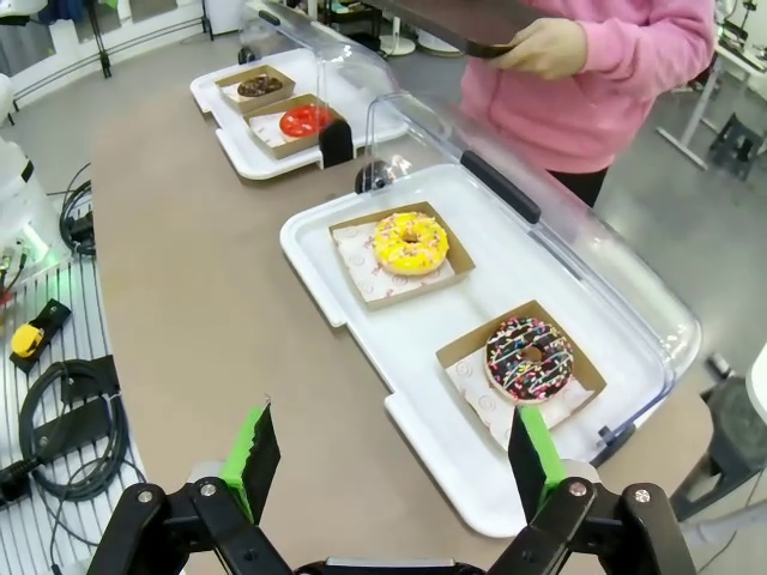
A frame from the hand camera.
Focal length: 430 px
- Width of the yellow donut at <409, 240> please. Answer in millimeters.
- around 91 millimeters
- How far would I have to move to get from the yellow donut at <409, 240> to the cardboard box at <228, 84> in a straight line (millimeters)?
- around 604 millimeters
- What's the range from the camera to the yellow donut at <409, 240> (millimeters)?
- around 549 millimeters
